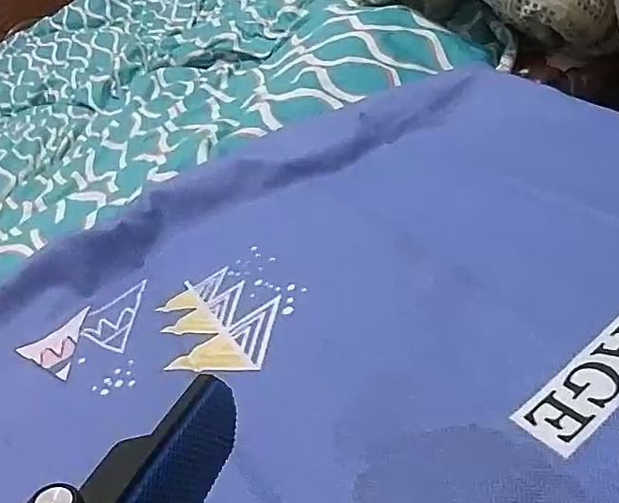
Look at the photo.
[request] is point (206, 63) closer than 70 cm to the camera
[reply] no
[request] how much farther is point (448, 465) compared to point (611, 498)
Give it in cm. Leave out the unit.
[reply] 4.8
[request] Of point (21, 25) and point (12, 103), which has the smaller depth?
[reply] point (12, 103)
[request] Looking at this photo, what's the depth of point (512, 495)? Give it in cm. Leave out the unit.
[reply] 21.9
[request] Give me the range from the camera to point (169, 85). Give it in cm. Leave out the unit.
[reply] 113.3
